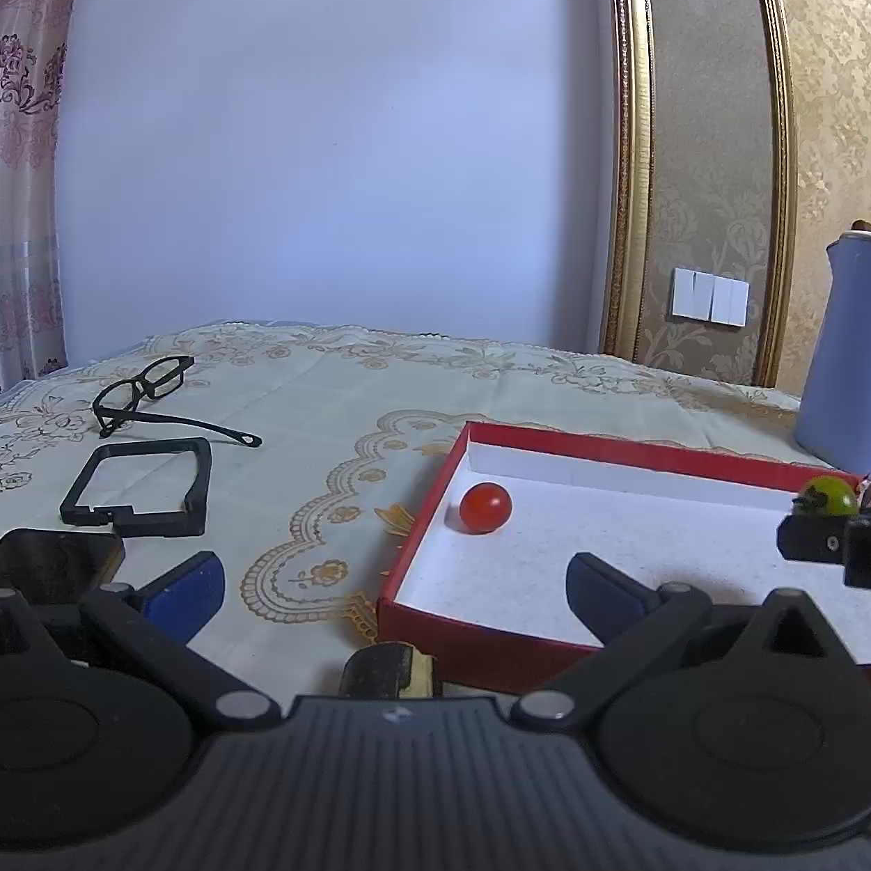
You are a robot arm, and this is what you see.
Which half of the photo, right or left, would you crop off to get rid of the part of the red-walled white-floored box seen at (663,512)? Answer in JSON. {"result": "right"}
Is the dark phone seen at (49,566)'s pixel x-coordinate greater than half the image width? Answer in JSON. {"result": "no"}
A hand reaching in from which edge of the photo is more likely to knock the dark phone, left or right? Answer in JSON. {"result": "left"}
